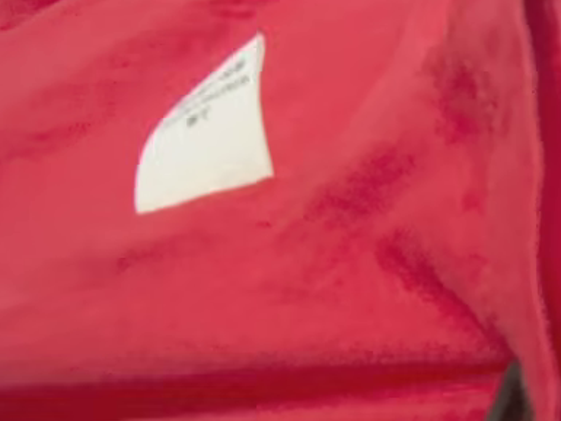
Q: How far away does the surface at (168, 311) sit from the point where this was shot in m?
A: about 0.154 m
Q: From where this photo was taken, how far away is the surface at (83, 197) in m?
A: about 0.213 m
Q: Between the surface at (131, 146) and the surface at (59, 60), what's the distance in m?
A: about 0.062 m
